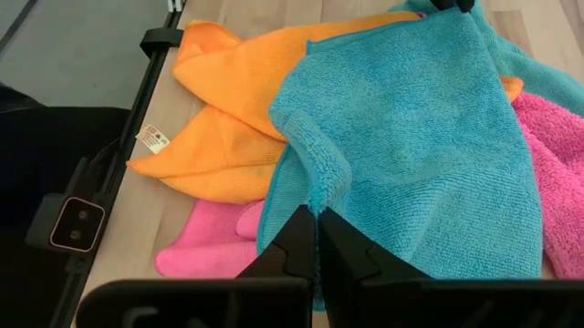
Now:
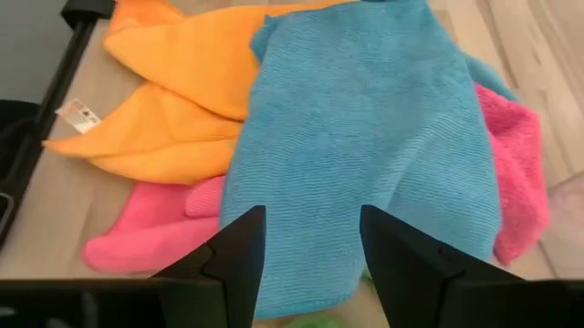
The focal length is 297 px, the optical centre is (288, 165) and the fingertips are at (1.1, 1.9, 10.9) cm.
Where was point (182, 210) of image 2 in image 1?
[234, 229]
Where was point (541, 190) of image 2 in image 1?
out of view
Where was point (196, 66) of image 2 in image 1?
[250, 89]
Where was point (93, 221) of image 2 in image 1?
[162, 234]
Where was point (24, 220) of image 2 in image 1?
[112, 230]
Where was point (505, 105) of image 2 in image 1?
[579, 125]
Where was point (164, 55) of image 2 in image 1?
[222, 80]
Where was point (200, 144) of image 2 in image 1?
[252, 166]
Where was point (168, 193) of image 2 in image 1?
[223, 212]
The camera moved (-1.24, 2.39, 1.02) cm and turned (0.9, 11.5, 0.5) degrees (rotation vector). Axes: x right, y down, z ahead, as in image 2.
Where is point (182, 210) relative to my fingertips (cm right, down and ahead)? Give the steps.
Match in image 1: (234, 229)
Lens distortion: small
Without the rotation = (234, 229) rotated by (-0.9, -11.5, -0.5) degrees = (169, 239)
Shift in y = 239 − 210 = 29 px
Pixels from centre = 239 − 165 = 74 px
Depth = (focal length × move down − pixels from centre × move ahead) / shift = (297 × 2.39 − 74 × 1.02) / 29 = (709.83 − 75.48) / 29 = 634.35 / 29 = 21.9 cm
Right of the camera = (x − centre x) × depth / focal length = (182 − 288) × 21.9 / 297 = -7.8 cm
Down from the camera = (y − centre y) × depth / focal length = (210 − 165) × 21.9 / 297 = 3.3 cm
Offset = (right, down, depth) − fingertips = (-7.8, 3.3, 21.9) − (1.1, 1.9, 10.9) = (-8.9, 1.4, 11.0) cm
If I closed now, would that point be between the fingertips? no
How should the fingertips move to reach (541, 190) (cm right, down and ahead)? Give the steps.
Match in image 1: out of view, so can't triangulate
Depth by eye ≈ 23.9 cm
Right of the camera ≈ 20.7 cm
Down from the camera ≈ 2.0 cm
Offset = (right, down, depth) − fingertips = (20.7, 2.0, 23.9) − (1.1, 1.9, 10.9) = (19.6, 0.1, 13.0) cm
If I closed now, would that point be between the fingertips? no
